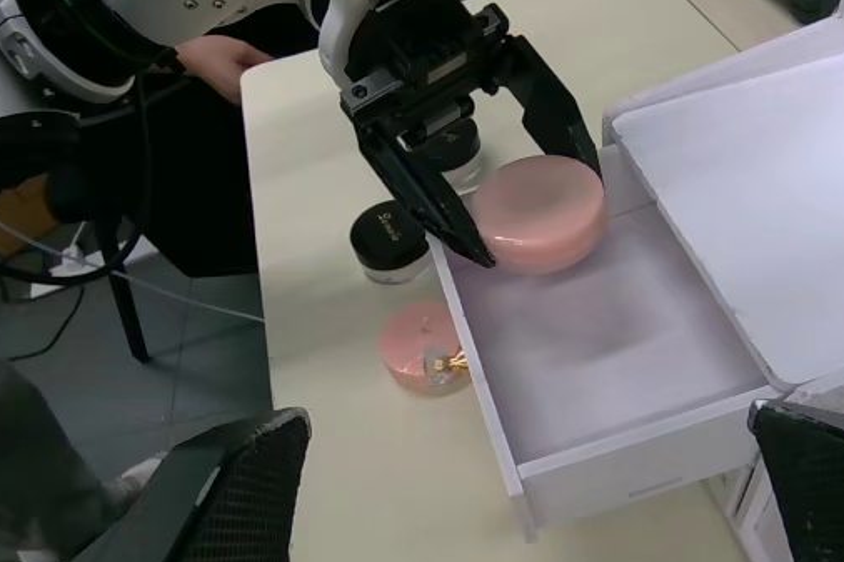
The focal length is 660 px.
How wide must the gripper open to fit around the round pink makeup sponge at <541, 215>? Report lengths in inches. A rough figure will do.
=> ~2 inches
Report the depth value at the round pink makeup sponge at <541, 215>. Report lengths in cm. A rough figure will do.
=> ~25 centimeters
